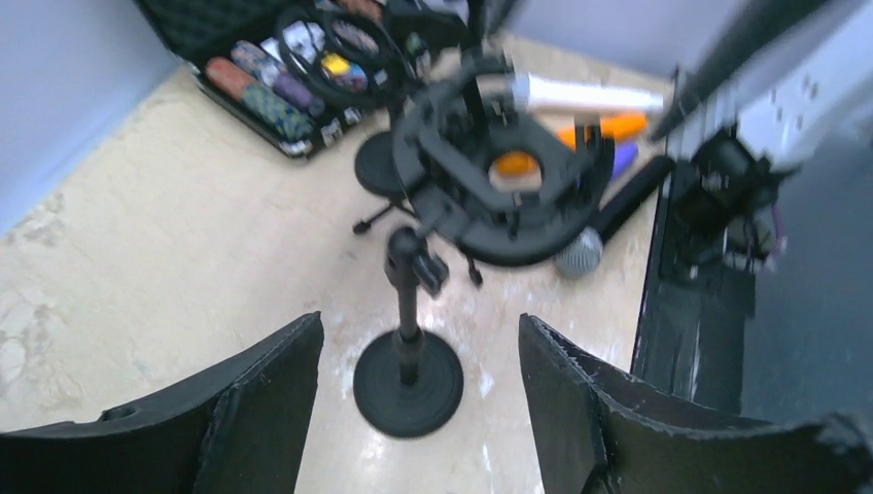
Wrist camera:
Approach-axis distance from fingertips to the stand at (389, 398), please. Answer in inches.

3.8 inches.

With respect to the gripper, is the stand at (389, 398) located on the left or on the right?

Left.

